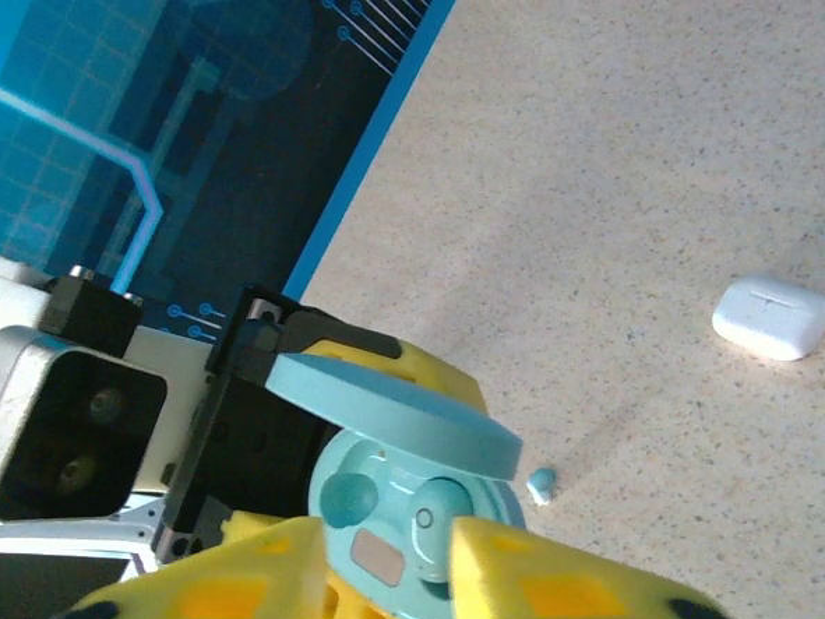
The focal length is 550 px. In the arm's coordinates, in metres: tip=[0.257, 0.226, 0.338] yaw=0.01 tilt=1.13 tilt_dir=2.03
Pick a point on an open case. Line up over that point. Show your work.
Open case: at (413, 524)
Going straight down, the gripper lands at: (794, 601)
Gap right in the image ≈ -0.015 m
Gap up in the image ≈ 0.008 m
Image right, in the arm's axes = (cos(yaw), sin(yaw)) = (cos(0.01), sin(0.01)) = (1.000, 0.010)
Image up, in the arm's axes = (-sin(yaw), cos(yaw)) = (-0.010, 1.000)
Move = gap right × image right + gap up × image up = -0.015 × (1.000, 0.010) + 0.008 × (-0.010, 1.000) = (-0.015, 0.008) m
Target = tip + move = (0.257, 0.226) + (-0.015, 0.008) = (0.242, 0.234) m
Length of the move = √((-0.015)² + 0.008²) = 0.017 m
Lined up before moving (within 0.02 m)? 0.017 < 0.02, so yes
